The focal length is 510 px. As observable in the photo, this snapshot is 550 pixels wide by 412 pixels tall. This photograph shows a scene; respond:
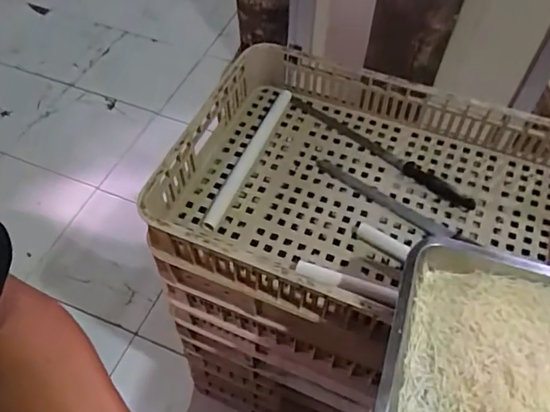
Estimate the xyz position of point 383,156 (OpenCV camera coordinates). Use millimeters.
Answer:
(184, -84, 864)

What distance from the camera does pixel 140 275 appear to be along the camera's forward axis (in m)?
1.565

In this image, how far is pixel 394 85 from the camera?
85.4 centimetres

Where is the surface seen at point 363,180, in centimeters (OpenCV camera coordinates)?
(14.5, -4.2, 83.7)

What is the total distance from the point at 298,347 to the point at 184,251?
0.801 ft

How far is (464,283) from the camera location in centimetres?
59.4

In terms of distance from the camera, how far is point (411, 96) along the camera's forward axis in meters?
0.853

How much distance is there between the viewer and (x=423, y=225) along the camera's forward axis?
784 mm

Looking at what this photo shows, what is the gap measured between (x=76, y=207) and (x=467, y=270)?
1.560m

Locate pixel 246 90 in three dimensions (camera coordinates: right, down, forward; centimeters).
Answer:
(-5.2, -20.7, 91.3)

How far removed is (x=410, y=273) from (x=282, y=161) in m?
0.357

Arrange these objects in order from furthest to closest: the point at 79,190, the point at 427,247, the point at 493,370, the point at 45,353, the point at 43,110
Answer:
the point at 43,110, the point at 79,190, the point at 427,247, the point at 493,370, the point at 45,353

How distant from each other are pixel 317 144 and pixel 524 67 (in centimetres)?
105.4

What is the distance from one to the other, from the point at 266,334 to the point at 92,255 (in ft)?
3.203

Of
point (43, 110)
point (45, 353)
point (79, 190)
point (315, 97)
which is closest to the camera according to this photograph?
point (45, 353)

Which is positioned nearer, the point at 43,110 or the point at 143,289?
the point at 143,289

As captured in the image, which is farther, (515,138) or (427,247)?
(515,138)

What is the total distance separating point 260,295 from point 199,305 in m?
0.187

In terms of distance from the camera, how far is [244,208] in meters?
0.791

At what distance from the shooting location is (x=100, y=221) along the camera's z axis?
1.801 m

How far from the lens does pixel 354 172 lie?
84.4cm

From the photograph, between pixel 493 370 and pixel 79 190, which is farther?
pixel 79 190

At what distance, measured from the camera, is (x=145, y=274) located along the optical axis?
5.126 ft
